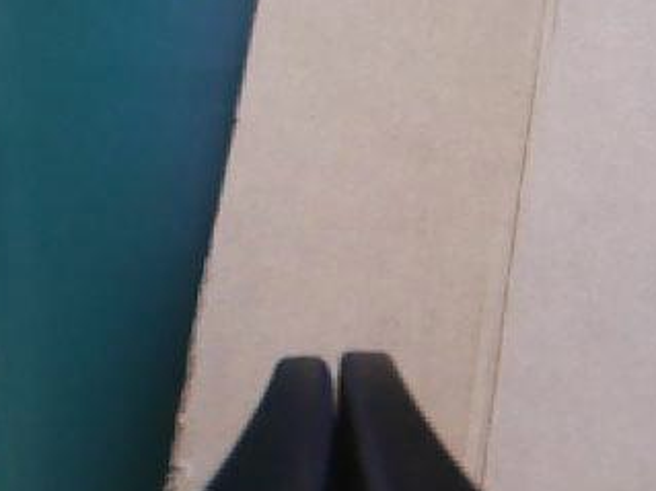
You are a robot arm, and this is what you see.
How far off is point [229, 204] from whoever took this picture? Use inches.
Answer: roughly 12.2 inches
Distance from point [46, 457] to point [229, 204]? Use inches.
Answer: roughly 3.5 inches
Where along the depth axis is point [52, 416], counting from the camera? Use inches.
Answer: roughly 11.9 inches
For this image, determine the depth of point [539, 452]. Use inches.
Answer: roughly 12.2 inches
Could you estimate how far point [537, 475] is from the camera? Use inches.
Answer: roughly 12.2 inches
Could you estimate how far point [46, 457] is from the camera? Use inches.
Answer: roughly 11.8 inches
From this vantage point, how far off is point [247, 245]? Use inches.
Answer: roughly 12.2 inches
